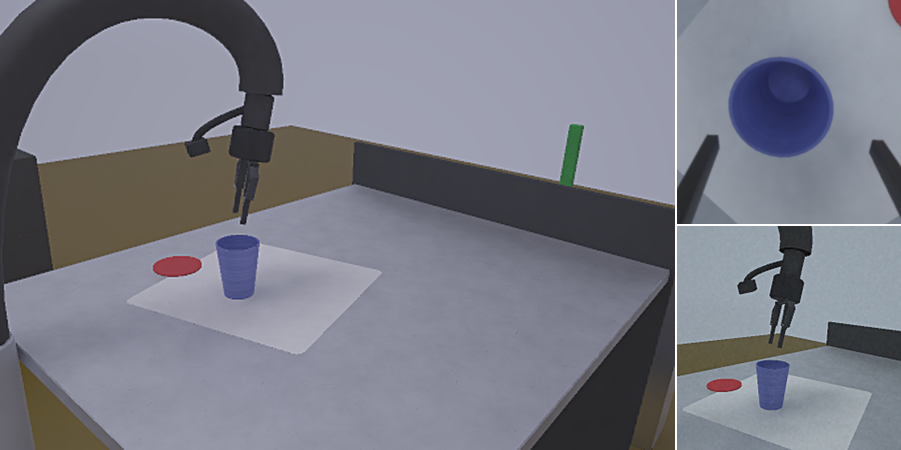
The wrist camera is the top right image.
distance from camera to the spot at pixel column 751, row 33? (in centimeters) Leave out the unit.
25.5
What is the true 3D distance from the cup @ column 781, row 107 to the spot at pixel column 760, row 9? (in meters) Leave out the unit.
0.114
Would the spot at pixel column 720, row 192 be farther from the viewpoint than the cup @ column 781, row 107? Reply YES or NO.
YES
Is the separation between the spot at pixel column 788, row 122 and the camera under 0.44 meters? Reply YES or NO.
YES
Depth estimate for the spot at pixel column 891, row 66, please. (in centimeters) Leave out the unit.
25.7
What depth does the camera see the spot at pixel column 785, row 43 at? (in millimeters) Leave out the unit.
257
